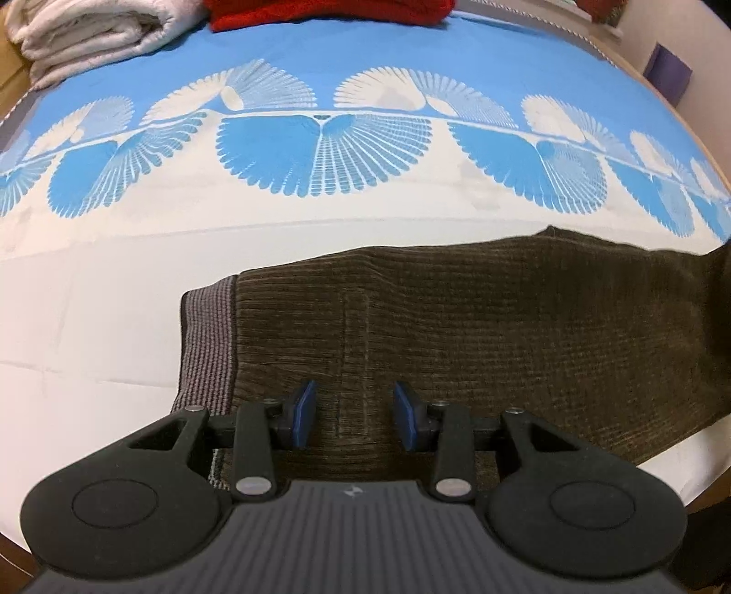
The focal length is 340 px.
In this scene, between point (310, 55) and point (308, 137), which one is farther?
point (310, 55)

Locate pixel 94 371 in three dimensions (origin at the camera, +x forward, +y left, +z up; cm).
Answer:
(22.9, 23.0, -5.7)

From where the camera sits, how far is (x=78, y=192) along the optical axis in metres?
0.31

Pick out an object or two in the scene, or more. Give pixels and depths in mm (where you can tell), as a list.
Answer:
- grey striped waistband (205, 338)
- bedspread (319, 151): 353 mm
- red cloth (329, 11)
- folded white blanket (92, 32)

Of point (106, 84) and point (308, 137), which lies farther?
point (106, 84)

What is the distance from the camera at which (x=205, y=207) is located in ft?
1.01

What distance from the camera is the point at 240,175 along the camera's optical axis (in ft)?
1.08

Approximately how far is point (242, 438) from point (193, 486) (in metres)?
0.02

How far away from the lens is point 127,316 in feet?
0.83

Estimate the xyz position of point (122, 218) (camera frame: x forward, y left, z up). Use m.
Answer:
(0.293, 0.252, 0.095)

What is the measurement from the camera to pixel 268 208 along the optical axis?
1.026 ft

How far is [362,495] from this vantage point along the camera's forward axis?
6.3cm

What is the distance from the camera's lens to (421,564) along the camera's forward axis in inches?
1.74

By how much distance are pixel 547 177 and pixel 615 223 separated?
122mm

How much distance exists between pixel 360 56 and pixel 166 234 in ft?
1.47

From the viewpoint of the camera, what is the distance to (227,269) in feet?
0.93

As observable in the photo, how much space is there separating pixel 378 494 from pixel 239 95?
503mm

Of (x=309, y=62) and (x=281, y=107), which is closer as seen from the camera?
(x=281, y=107)
